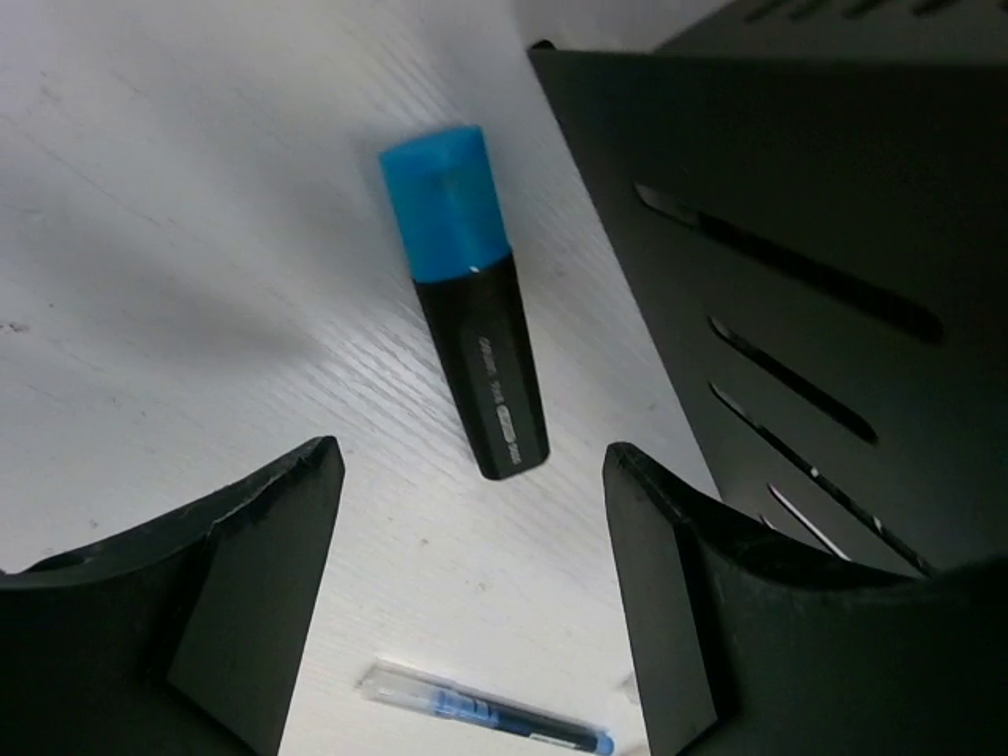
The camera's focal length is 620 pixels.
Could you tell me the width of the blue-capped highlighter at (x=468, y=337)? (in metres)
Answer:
I'd say 0.026 m.
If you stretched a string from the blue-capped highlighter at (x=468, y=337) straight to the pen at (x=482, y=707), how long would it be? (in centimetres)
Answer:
Approximately 17.8 cm.
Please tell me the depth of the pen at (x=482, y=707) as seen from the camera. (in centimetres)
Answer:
I'd estimate 26.2 cm.
